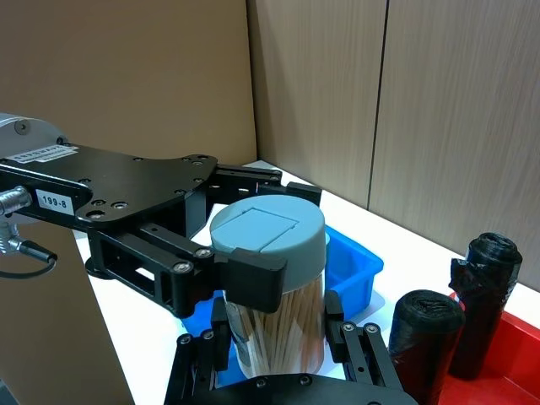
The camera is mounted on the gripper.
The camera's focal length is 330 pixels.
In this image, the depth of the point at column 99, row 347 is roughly 83.1 cm.
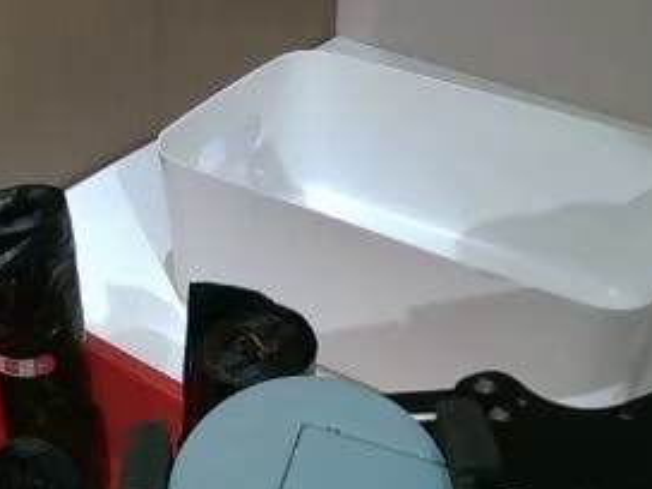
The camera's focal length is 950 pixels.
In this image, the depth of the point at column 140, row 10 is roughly 71.8 cm.
